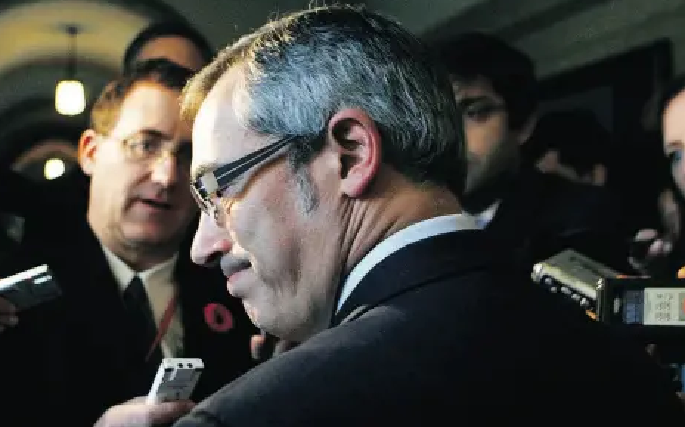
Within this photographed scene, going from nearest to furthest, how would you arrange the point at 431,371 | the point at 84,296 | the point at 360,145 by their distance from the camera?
the point at 431,371
the point at 360,145
the point at 84,296

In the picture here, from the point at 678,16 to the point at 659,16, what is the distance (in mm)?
30

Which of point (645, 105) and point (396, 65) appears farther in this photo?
point (645, 105)

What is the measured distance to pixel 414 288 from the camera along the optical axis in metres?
0.66

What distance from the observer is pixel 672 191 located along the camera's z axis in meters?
1.55

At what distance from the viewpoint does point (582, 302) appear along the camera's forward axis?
3.97 feet

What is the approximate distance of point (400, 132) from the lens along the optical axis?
76 centimetres

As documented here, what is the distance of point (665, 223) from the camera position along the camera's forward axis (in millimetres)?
1573

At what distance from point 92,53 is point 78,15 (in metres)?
0.10

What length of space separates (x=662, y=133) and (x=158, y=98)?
2.54 ft

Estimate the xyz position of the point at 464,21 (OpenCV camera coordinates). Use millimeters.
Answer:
(207, -326, 1711)

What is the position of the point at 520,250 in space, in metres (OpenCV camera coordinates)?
(0.26, 0.05, 1.46)

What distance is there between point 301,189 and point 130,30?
924 mm

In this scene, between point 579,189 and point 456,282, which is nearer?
point 456,282

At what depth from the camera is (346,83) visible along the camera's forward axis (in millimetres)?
764

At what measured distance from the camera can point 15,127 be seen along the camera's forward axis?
145 cm

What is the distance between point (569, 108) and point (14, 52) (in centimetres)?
91

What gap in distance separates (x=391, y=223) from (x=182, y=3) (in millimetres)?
995

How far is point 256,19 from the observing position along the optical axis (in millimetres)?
1630

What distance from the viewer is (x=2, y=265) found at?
4.25 feet

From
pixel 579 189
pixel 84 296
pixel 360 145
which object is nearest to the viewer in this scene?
pixel 360 145

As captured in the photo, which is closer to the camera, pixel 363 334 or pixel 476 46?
pixel 363 334

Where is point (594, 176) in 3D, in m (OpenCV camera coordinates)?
(0.42, -0.06, 1.67)
